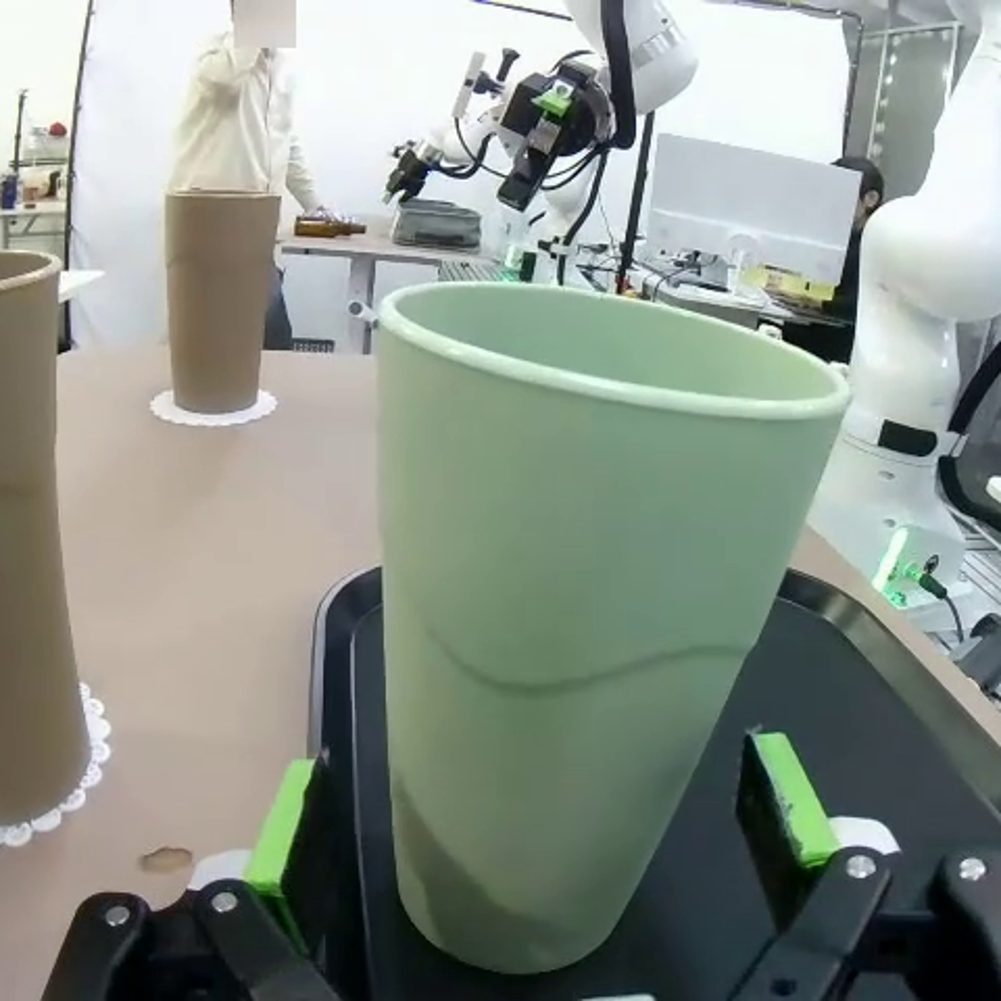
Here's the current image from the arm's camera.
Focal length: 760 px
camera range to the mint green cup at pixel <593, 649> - 11.4 cm.
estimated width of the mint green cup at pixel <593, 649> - 6.9 cm.
